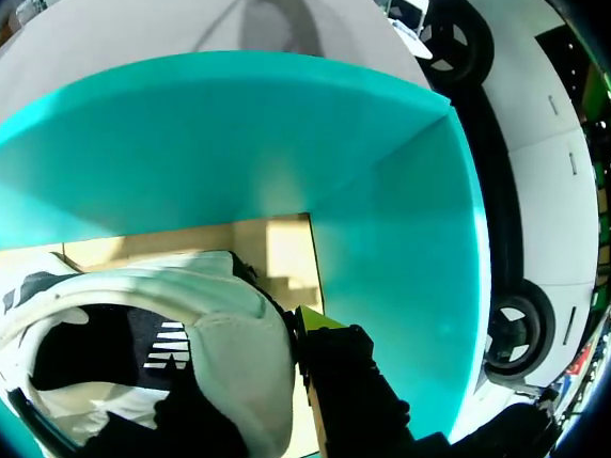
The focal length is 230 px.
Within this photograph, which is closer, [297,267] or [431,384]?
[431,384]

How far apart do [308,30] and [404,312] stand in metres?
0.326

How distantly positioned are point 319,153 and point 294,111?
0.092 feet

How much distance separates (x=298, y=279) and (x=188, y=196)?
111 millimetres

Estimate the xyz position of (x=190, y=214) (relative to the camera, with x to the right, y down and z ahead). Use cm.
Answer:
(-6.4, -0.8, 11.6)

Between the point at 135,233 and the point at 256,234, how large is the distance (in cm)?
9.1

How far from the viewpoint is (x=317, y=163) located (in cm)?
8.7

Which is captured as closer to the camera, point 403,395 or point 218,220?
point 403,395

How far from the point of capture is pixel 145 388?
79mm

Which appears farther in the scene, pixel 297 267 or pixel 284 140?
pixel 297 267

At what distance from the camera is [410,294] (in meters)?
0.092

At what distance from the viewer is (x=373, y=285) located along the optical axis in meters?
0.118

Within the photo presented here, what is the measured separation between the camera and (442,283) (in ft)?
0.245

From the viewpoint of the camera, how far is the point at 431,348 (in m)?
0.080

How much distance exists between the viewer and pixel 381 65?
0.252 meters

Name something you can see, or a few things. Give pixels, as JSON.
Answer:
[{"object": "white heel collar", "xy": [222, 364]}]

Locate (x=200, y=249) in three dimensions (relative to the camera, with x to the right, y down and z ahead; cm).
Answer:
(-7.5, 1.5, 14.9)

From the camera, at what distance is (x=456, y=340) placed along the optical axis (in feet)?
0.218
